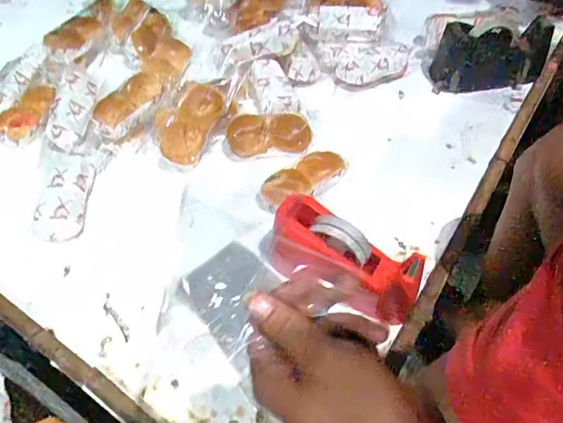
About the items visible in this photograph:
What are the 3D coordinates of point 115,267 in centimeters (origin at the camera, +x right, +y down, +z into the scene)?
(-23.9, 8.0, 64.3)

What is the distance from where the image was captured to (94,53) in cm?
98.2

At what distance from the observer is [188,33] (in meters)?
1.103

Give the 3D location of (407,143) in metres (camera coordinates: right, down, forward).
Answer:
(0.265, -0.142, 0.942)

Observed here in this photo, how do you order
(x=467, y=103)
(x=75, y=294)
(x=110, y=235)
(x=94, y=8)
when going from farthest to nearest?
(x=94, y=8) → (x=467, y=103) → (x=110, y=235) → (x=75, y=294)

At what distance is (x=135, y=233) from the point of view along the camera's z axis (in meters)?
0.689

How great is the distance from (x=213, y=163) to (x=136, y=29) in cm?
39.9

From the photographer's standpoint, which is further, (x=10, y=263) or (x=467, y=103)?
(x=467, y=103)

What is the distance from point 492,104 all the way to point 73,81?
80.5 cm

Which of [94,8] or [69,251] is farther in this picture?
[94,8]

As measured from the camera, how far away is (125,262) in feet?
2.136

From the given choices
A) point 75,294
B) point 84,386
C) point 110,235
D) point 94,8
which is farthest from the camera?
point 94,8

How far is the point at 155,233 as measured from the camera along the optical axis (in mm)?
684

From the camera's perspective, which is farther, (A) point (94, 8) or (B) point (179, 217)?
(A) point (94, 8)

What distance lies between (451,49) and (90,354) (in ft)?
2.918

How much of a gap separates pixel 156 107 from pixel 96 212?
8.19 inches

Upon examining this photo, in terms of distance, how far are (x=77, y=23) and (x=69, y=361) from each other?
2.423 feet

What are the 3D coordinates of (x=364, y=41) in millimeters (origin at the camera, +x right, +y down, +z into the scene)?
(175, -355, 938)

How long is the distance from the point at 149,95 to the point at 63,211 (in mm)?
256

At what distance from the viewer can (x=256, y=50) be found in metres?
0.892

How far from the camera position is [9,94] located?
848mm

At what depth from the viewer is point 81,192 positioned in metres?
0.676

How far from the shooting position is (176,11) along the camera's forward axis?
1.095 meters
